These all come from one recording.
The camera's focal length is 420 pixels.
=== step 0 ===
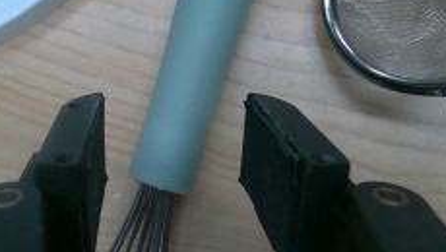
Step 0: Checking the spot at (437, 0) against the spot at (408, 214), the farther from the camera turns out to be the spot at (437, 0).
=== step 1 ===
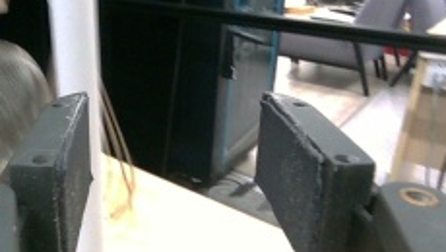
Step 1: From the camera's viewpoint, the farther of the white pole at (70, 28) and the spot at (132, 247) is the spot at (132, 247).
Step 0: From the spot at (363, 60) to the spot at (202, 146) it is 5.8 cm.
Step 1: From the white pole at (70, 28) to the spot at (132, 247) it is 35.5 cm.
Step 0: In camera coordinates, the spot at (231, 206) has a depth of 15.6 cm.
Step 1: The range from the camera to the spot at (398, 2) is 325.6 cm.
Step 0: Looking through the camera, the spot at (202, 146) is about 14.4 cm away.
